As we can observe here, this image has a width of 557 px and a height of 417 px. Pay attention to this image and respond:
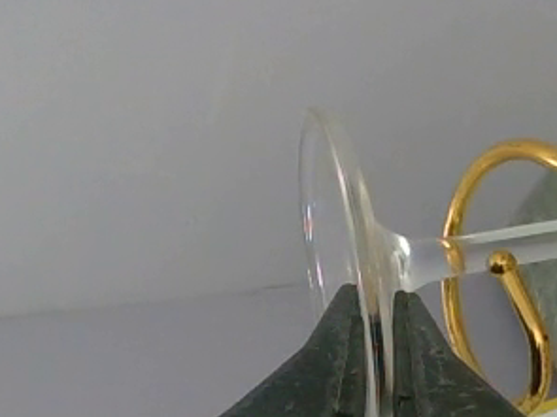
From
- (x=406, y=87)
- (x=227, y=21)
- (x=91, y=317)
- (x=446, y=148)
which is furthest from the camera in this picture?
(x=91, y=317)

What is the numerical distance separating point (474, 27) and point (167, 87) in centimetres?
20.0

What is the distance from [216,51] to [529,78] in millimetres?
233

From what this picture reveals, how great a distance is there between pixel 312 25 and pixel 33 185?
20.5 centimetres

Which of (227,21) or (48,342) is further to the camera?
(48,342)

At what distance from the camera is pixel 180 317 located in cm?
61.9

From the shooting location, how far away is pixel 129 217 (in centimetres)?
54.3

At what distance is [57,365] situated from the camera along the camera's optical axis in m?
0.573

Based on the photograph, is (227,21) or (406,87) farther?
(406,87)

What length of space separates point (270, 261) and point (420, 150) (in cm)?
15.9

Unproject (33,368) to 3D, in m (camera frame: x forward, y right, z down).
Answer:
(0.568, -0.176, 0.117)

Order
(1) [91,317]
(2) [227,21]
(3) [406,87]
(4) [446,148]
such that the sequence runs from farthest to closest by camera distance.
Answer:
1. (1) [91,317]
2. (4) [446,148]
3. (3) [406,87]
4. (2) [227,21]

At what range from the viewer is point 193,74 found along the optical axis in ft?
1.486

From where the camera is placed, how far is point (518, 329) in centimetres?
68.1

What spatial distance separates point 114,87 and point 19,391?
24.3 cm

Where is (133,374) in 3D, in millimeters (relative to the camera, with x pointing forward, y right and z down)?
(580, -108, 125)

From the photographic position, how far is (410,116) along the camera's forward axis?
20.72 inches

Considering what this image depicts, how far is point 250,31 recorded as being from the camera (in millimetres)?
436

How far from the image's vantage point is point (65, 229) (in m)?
0.535

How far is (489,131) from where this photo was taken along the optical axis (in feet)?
1.843

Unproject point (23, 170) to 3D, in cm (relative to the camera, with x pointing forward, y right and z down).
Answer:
(48.3, -15.5, -2.3)

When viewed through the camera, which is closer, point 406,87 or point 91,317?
point 406,87

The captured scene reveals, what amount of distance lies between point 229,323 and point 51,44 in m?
0.289
